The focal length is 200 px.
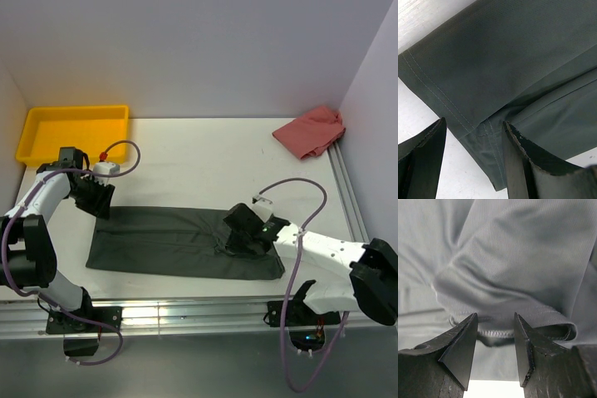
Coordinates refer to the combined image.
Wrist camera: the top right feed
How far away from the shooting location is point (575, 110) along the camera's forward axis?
23.2 centimetres

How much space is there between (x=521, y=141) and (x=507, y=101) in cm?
10.3

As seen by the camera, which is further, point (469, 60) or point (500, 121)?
point (500, 121)

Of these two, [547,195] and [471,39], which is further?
[471,39]

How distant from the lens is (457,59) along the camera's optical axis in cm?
17.9

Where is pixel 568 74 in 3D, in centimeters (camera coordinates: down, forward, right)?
(-2.6, 21.7, 7.3)

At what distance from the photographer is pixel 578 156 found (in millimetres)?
288

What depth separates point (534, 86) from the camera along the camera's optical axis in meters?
0.213

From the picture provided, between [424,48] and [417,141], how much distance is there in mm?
98

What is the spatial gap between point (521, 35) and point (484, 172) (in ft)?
0.547

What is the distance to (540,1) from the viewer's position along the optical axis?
0.177 m

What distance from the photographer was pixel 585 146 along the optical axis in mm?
265

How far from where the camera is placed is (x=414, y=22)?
163 mm

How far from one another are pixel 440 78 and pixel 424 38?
3.6 centimetres

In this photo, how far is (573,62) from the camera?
21.2cm

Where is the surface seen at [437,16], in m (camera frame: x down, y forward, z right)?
(-0.069, 0.165, -0.050)

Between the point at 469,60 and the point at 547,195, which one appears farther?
the point at 469,60
